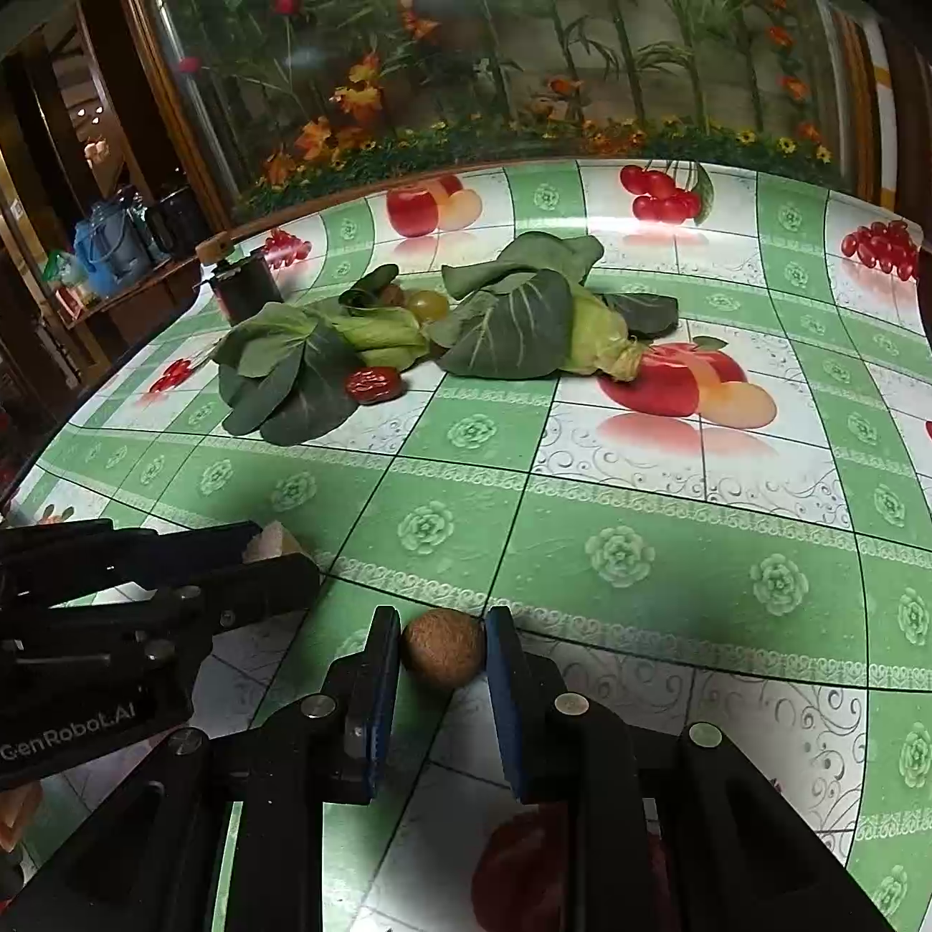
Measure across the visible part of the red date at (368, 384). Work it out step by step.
Real span: about 2.9 cm
Endpoints: (345, 390), (401, 378)
Apparent span = sqrt((401 - 345)^2 + (390 - 378)^2) = 57 px
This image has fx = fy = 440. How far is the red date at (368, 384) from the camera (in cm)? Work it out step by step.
Distance from the camera = focal length * real span / apparent span = 440 * 2.9 / 57 = 22.4 cm
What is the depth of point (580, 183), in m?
0.25
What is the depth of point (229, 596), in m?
0.11
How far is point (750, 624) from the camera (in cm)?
10.8
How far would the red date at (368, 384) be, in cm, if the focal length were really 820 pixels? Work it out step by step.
Distance from the camera = focal length * real span / apparent span = 820 * 2.9 / 57 = 41.7 cm
